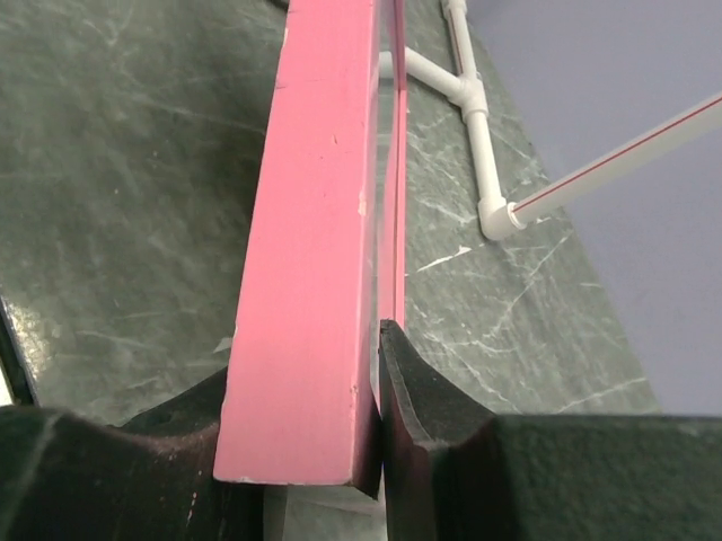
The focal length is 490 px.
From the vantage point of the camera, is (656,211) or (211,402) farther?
(656,211)

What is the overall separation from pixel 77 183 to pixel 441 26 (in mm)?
574

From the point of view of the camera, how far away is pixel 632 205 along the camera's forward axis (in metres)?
0.688

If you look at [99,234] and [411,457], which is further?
[99,234]

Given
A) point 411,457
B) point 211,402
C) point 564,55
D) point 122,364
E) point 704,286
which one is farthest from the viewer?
point 564,55

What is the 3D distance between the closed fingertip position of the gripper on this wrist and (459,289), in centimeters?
38.8

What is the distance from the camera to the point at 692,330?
67.1 cm

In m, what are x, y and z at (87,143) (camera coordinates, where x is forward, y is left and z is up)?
(0.325, 0.184, 0.085)

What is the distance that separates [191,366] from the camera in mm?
318

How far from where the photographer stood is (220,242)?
36.1cm

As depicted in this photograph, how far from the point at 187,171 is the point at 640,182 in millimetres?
603

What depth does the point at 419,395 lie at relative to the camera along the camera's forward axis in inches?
3.41

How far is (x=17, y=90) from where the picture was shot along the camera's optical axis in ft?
1.012

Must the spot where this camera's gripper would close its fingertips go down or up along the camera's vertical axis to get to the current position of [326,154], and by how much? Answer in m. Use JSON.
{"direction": "up", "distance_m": 0.042}

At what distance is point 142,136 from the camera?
1.155ft

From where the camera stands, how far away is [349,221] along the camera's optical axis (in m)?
0.092

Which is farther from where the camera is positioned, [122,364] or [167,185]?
[167,185]

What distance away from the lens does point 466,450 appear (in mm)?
42

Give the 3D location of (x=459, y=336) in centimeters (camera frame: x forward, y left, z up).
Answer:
(49.5, -9.9, -6.6)

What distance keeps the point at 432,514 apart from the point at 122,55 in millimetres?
408

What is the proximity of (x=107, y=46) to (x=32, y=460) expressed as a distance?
1.337ft

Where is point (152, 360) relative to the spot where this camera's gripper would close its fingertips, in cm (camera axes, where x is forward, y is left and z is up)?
(15.5, 12.4, -3.8)

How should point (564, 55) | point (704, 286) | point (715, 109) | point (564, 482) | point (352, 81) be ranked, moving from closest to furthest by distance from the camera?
point (564, 482), point (352, 81), point (715, 109), point (704, 286), point (564, 55)

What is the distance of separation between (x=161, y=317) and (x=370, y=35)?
0.252m

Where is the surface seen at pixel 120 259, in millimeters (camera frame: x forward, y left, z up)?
(313, 155, 7)

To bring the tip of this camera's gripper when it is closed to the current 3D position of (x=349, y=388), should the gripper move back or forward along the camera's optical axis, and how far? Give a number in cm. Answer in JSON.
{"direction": "back", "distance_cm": 7.2}

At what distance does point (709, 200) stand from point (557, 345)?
274mm
